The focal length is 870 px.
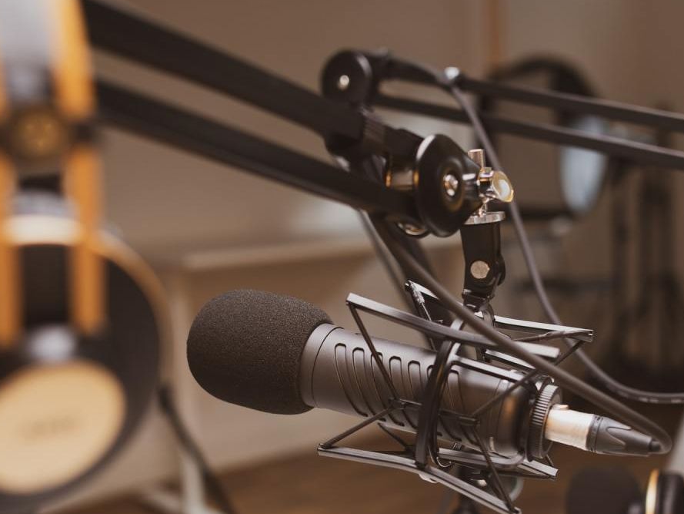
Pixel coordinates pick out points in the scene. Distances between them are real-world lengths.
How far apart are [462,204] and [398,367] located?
0.10 m

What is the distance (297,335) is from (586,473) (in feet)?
1.32

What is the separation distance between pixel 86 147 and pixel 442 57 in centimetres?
322

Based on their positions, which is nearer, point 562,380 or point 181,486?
point 562,380

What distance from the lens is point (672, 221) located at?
3.90m

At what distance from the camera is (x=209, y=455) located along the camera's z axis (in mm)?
2864

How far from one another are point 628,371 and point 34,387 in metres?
3.48

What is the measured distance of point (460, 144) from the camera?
47cm

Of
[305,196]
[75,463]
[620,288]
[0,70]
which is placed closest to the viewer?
[0,70]

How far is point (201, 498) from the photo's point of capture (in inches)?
105

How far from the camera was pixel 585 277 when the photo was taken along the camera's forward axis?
3920mm

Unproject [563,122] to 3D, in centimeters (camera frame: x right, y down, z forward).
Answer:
(68, -41, 265)

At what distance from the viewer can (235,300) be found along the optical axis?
0.54 m

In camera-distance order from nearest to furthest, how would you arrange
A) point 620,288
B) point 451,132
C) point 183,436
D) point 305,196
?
point 451,132
point 183,436
point 305,196
point 620,288

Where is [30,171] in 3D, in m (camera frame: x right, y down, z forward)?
(-0.10, -0.03, 0.29)

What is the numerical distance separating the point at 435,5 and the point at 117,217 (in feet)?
5.00

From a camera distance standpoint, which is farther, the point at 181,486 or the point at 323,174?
the point at 181,486

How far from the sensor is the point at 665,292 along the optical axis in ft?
12.4

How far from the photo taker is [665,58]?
392 centimetres

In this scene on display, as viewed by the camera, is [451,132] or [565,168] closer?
[451,132]

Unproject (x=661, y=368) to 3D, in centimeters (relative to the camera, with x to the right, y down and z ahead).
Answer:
(142, 50, 385)

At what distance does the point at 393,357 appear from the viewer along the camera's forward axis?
1.60ft

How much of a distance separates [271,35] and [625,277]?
6.49ft
